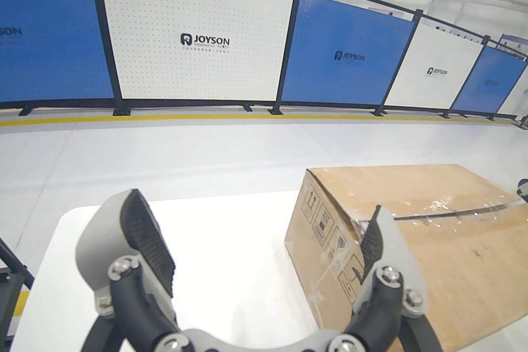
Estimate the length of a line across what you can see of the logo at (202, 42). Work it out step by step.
Real size ≈ 40.7 cm
Edge pixels: (180, 40), (228, 45)
Size in the image = √((228 − 180)² + (45 − 40)²) = 48 px
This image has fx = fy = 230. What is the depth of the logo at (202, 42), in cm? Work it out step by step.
Distance from the camera = focal length × real size / size in the image = 230 × 40.7 / 48 = 195.0 cm
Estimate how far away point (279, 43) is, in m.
2.15
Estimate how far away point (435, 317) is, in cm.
17.9
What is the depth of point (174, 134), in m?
1.90
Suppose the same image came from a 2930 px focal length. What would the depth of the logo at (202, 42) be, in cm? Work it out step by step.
Distance from the camera = focal length × real size / size in the image = 2930 × 40.7 / 48 = 2484.4 cm
